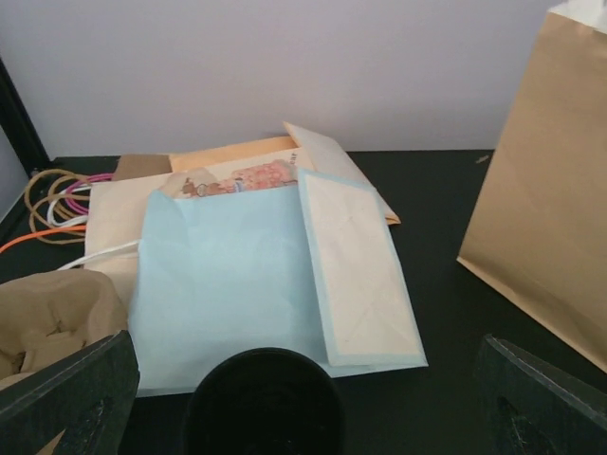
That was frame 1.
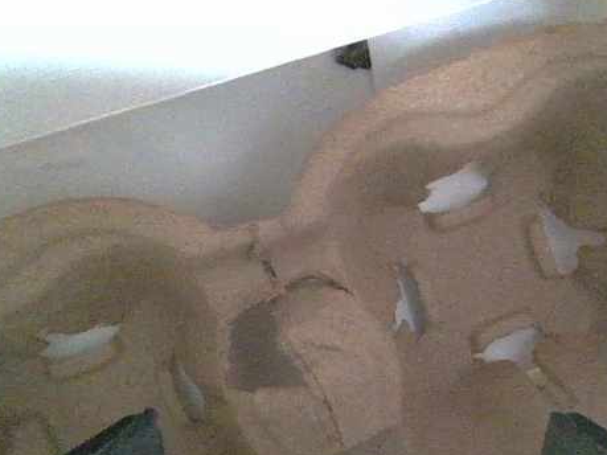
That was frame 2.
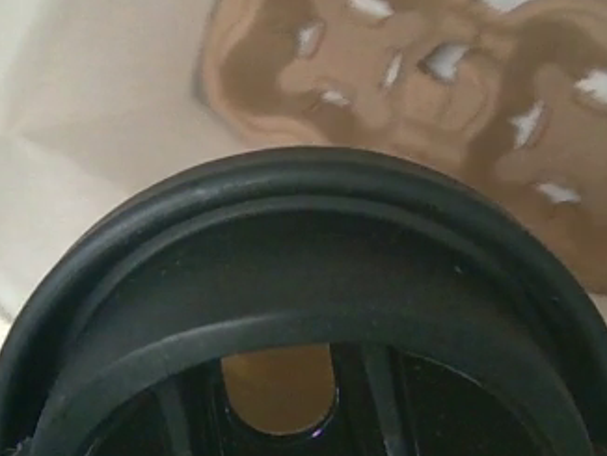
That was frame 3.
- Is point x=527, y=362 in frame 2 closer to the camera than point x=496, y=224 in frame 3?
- No
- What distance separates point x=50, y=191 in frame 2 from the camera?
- ~14.3 cm
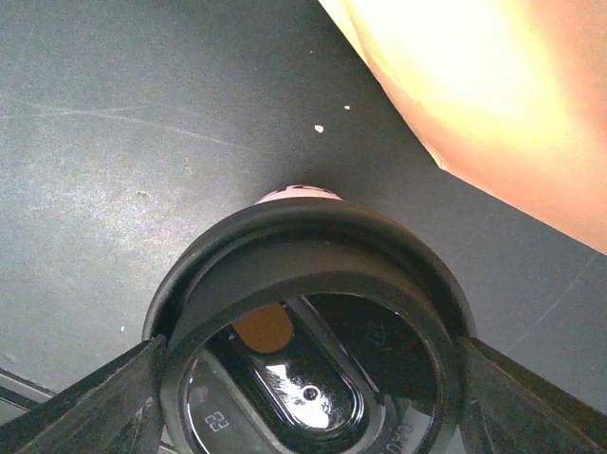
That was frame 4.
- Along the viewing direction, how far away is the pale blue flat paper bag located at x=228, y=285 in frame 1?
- ~35.6 cm
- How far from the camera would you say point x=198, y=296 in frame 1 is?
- ~34.2 cm
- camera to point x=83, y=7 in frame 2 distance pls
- ~13.8 cm
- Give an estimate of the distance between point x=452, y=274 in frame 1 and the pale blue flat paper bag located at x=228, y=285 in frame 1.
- ~25.4 cm
